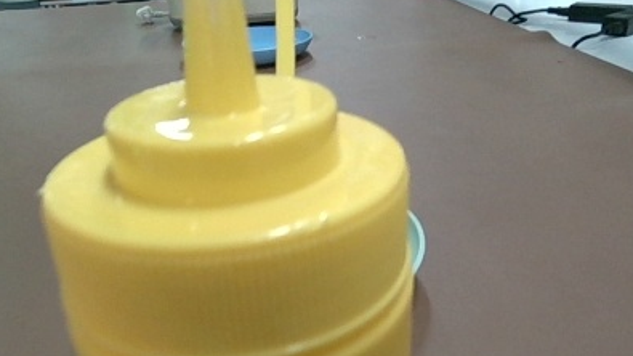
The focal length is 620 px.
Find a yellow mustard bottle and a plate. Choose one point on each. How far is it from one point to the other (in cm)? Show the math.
Yellow mustard bottle: at (228, 231), depth ~ 8.4 cm
Plate: at (263, 34), depth ~ 99.7 cm
Difference across the image ~ 32.9 cm
Depth difference = 99.7 - 8.4 = 91.3 cm
Distance = sqrt(difference across the image**2 + depth difference**2) = sqrt(32.9**2 + 91.3**2) = 97.0 cm
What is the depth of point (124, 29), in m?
1.226
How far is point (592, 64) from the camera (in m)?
0.831
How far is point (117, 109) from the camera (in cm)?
10.2
